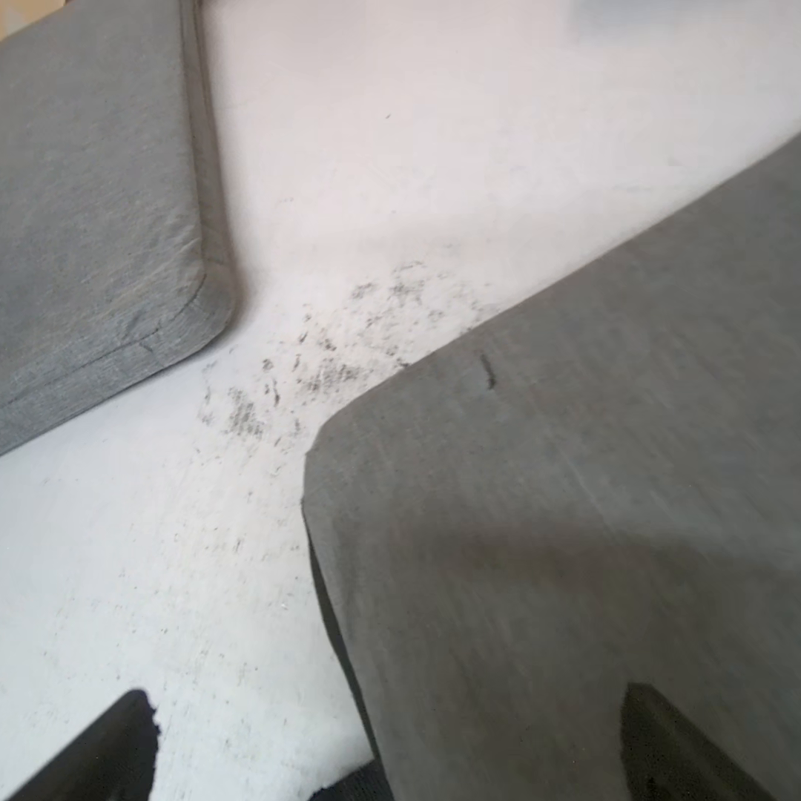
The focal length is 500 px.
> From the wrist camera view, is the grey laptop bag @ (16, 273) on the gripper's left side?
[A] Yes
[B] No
[A] Yes
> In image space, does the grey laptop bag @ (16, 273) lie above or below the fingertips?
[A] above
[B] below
[A] above
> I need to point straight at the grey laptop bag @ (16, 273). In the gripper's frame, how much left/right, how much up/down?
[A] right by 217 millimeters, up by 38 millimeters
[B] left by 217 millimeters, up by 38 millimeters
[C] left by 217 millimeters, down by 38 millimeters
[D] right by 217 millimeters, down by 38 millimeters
[B] left by 217 millimeters, up by 38 millimeters
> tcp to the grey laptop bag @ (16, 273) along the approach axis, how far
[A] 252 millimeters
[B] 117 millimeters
[A] 252 millimeters
